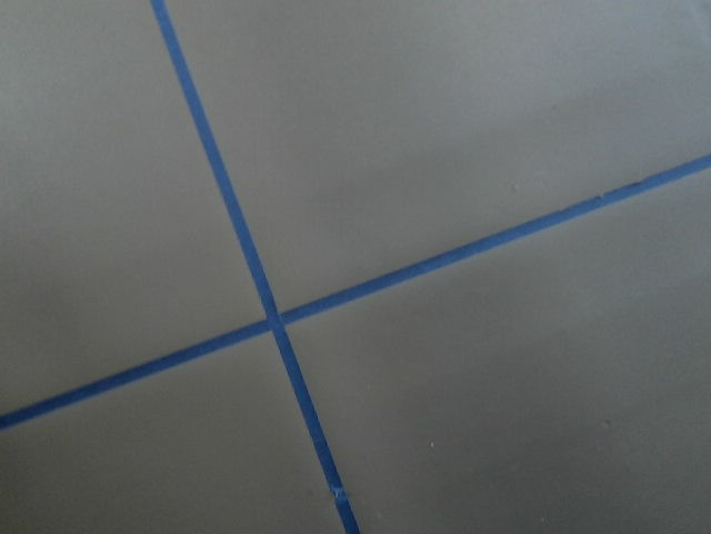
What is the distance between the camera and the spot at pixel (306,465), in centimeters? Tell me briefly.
37.4 centimeters, roughly.
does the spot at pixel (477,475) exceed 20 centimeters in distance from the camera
Yes
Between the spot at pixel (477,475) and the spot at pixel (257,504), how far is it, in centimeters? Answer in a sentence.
The distance is about 16.1 centimeters.
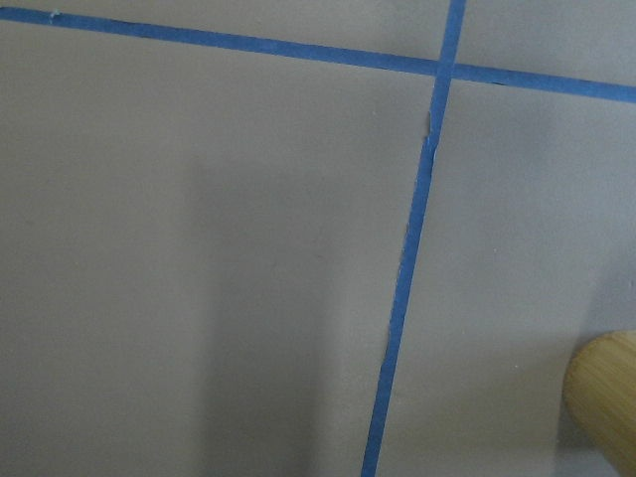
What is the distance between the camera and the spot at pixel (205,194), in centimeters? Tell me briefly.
33.2 centimeters, roughly.
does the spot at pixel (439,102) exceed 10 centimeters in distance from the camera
Yes
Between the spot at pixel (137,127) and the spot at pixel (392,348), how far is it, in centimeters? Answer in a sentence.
The distance is about 24.3 centimeters.
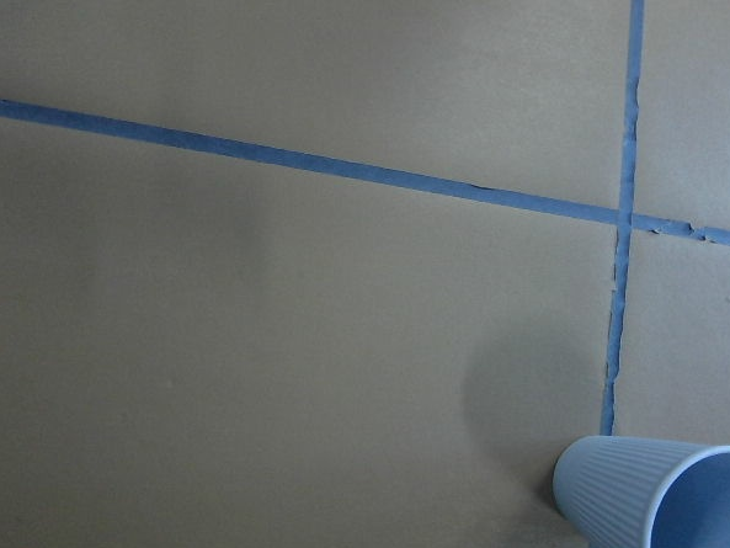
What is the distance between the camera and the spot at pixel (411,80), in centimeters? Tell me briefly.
35.0 centimeters, roughly.
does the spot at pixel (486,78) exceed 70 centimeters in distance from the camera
No
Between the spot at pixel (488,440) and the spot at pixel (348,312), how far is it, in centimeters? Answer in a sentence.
The distance is about 11.2 centimeters.
